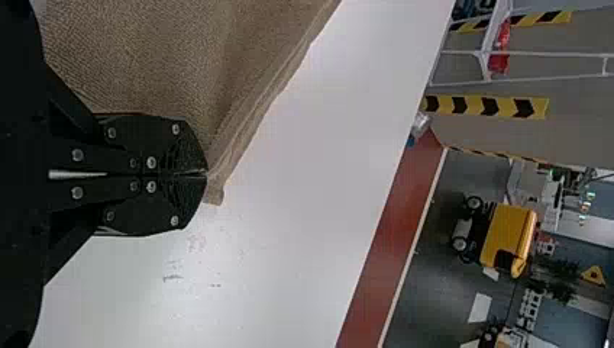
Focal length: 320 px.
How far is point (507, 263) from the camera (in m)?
3.352
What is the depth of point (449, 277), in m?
4.020
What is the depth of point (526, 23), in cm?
204.2
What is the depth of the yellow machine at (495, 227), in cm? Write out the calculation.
True span ≈ 71.0 cm
Edges: (484, 264), (503, 205)
Span in the image = √((503 − 484)² + (264 − 205)²) = 62 px
Depth = focal length × true span / span in the image = 320 × 71.0 / 62 = 366.5 cm
